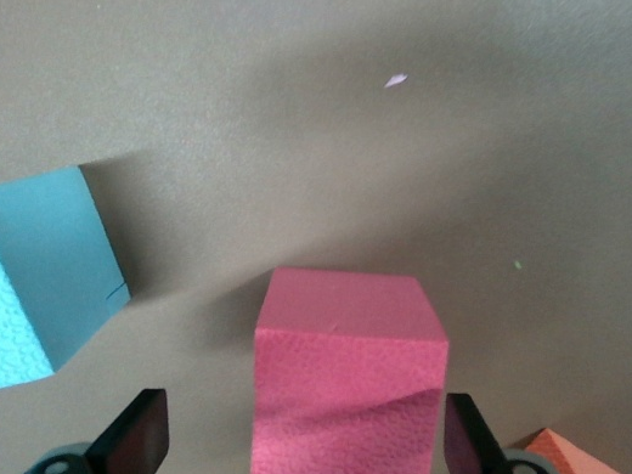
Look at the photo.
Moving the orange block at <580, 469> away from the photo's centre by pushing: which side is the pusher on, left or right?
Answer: Left
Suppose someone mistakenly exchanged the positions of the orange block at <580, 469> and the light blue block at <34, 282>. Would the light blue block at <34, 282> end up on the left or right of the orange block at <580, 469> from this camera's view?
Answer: Right
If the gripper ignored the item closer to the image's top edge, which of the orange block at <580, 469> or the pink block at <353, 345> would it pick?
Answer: The orange block
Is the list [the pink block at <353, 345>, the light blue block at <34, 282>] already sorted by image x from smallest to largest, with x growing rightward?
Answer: No
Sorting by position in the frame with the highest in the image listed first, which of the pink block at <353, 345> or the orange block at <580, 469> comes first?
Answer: The pink block
